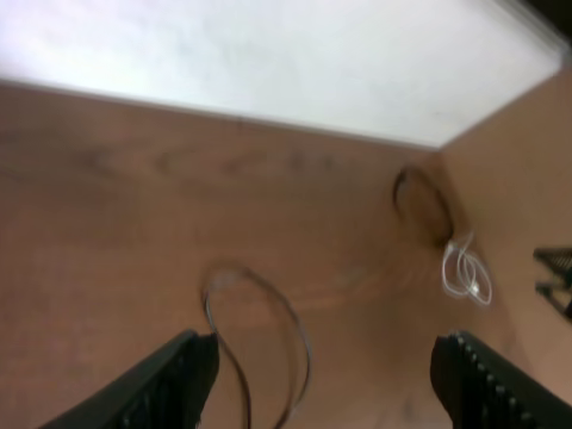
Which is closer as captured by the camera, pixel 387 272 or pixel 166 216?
pixel 166 216

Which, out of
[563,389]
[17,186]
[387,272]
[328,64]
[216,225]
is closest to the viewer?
[17,186]

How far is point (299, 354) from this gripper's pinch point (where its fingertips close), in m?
0.492

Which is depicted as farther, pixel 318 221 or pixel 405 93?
pixel 405 93

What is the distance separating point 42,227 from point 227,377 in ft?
0.892

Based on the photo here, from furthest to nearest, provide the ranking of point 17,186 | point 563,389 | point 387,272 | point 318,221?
point 563,389 > point 387,272 > point 318,221 > point 17,186

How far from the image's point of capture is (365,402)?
0.582m

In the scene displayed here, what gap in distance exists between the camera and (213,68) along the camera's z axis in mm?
562

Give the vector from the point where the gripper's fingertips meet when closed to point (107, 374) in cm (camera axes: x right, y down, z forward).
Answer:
(-19.4, 13.4, 32.9)

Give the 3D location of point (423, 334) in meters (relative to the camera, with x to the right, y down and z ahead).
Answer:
(0.265, 0.231, 0.721)

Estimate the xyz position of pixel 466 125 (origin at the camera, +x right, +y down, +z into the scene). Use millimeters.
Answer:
(481, -237, 986)

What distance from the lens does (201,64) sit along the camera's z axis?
1.803ft

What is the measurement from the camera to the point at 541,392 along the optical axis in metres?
0.060

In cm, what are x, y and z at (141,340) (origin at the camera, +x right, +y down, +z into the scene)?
(-16.2, 14.2, 45.4)

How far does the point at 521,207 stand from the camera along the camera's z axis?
0.899 metres

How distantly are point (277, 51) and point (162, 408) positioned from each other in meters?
0.555

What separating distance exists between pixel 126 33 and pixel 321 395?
53.1cm

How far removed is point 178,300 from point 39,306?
0.460ft

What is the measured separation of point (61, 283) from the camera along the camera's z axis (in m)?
0.437

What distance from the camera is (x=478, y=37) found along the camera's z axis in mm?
644

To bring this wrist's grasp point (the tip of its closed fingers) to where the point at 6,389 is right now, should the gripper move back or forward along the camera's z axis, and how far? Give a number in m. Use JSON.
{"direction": "forward", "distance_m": 0.284}

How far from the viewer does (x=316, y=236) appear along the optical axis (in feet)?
2.203

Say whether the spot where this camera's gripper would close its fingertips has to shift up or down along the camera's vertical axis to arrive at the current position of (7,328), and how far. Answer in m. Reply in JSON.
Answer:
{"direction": "down", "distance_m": 0.075}

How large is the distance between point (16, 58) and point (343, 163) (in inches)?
21.39

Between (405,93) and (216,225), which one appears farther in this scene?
(405,93)

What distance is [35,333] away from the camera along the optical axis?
407 mm

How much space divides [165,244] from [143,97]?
0.224 metres
